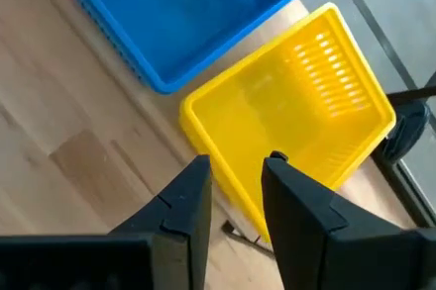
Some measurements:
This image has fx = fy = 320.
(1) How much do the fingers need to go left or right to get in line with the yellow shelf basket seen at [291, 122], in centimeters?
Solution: 6.9 centimeters right
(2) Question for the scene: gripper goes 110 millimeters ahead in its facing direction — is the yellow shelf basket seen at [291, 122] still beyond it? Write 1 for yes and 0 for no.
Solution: 1
